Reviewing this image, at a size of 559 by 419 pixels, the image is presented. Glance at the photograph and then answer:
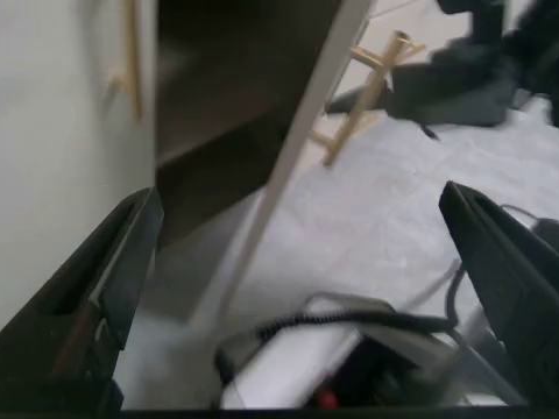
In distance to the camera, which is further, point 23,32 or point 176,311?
point 176,311

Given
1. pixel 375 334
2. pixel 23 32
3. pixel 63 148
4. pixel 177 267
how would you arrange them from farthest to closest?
pixel 177 267 > pixel 375 334 > pixel 63 148 > pixel 23 32

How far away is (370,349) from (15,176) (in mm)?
594

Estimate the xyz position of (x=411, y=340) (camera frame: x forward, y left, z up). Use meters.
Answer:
(0.652, -0.227, -0.226)

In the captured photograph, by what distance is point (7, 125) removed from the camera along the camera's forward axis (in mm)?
327

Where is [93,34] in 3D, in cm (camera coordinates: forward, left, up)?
(32.3, 16.1, 15.1)

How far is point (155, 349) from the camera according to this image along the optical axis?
0.785 metres

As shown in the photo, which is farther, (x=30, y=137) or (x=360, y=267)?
(x=360, y=267)

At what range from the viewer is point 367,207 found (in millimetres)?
1168

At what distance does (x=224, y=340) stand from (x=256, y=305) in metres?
0.115

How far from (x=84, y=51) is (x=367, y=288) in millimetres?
864

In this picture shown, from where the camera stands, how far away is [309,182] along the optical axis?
117.4cm

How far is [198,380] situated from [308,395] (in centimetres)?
28.6

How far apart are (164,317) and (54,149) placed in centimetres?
53.1

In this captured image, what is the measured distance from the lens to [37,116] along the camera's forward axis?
345mm

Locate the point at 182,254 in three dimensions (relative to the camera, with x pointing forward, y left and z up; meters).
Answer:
(0.933, 0.242, -0.111)

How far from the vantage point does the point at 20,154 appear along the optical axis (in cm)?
36.3

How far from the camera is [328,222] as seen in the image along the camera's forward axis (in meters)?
1.104

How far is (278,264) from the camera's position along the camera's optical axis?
38.87 inches

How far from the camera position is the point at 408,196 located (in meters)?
1.242

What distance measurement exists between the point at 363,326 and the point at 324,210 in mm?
501

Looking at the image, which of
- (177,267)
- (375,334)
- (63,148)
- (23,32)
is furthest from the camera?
(177,267)

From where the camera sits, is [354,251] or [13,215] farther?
[354,251]
